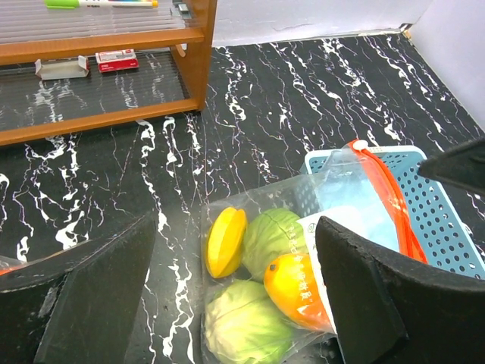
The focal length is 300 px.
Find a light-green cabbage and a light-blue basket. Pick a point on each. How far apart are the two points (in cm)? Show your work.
Light-green cabbage: pixel (248, 331), depth ≈ 29.8 cm
Light-blue basket: pixel (449, 246), depth ≈ 42.6 cm
Gap in the image plane ≈ 30.2 cm
Depth gap = 42.6 − 29.8 = 12.8 cm
Straight-line distance = √(gap in the image plane² + depth gap²) = √(30.2² + 12.8²) = 32.8 cm
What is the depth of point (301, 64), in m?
0.65
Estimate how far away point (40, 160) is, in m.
0.44
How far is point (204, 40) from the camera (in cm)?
40.3
